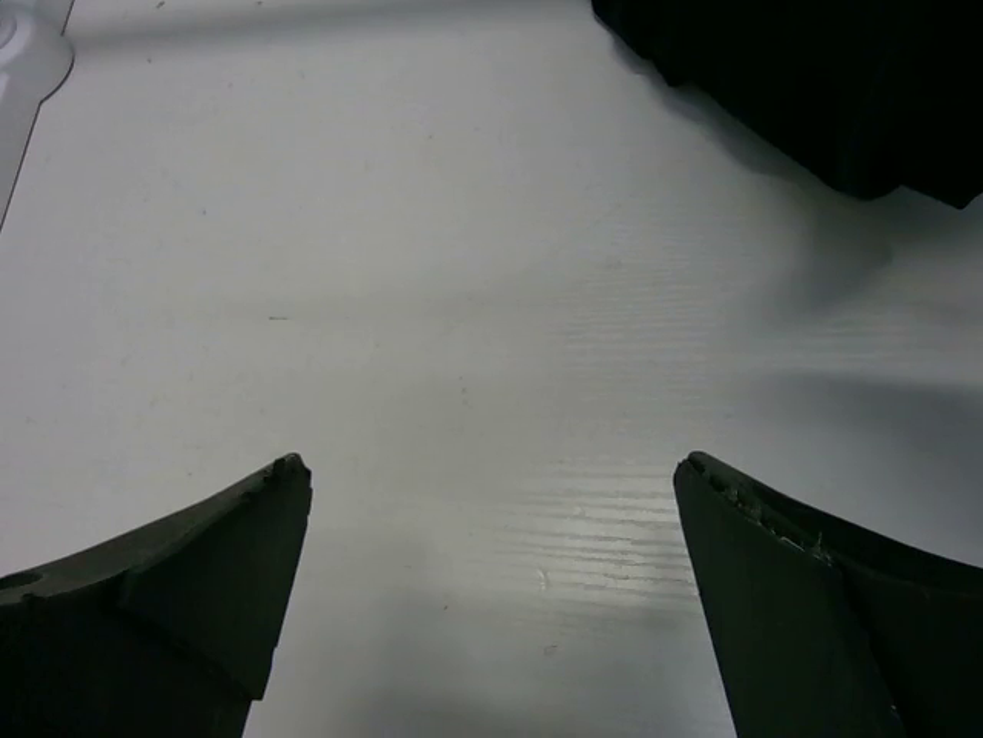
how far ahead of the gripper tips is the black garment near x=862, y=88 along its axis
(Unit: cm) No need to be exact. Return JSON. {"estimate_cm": 11}
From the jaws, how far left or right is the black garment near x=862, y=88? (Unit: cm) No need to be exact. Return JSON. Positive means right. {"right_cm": 12}
